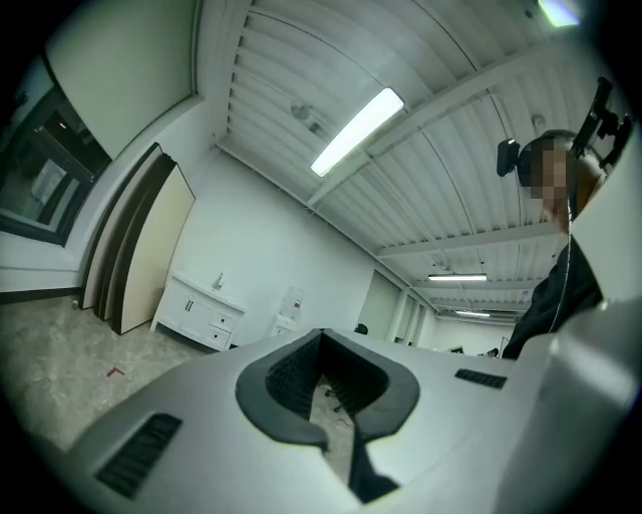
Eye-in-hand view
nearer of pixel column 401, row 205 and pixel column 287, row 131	pixel column 287, row 131
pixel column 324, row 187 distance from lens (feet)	7.1
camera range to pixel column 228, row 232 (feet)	7.1
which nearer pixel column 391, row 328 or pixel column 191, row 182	pixel column 191, row 182
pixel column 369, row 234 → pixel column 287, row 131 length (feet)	8.0
